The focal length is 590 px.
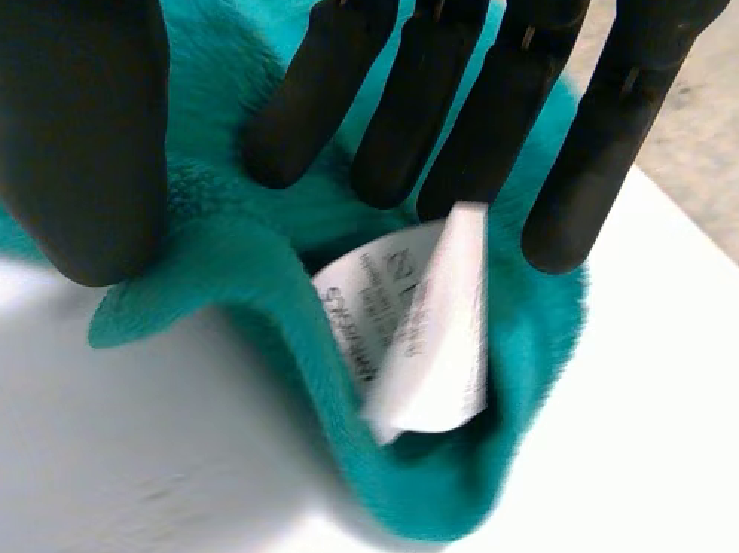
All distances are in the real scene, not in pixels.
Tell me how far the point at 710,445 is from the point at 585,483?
0.334ft

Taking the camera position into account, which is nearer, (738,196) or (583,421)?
(583,421)

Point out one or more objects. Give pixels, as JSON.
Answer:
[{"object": "white label", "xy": [418, 326]}, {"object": "towel", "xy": [232, 260]}]

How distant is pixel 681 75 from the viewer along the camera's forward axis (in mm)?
527

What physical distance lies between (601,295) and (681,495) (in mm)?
102

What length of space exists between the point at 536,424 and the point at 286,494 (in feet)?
0.30

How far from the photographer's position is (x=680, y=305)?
34.4 centimetres

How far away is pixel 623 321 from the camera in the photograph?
0.28 m

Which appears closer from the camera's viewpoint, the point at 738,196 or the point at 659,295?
the point at 659,295

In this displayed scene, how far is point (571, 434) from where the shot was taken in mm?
192

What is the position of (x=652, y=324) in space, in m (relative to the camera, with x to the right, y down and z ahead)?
(0.143, 0.025, 0.296)

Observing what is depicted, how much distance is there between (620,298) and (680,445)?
0.09 metres

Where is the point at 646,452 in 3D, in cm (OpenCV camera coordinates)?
(10.0, 6.4, 21.2)

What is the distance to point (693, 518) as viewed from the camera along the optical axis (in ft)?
0.66

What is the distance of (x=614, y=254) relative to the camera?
33.4 cm

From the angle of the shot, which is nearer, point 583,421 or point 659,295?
point 583,421

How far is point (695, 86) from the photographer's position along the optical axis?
20.61 inches

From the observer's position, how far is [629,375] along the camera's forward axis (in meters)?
0.24
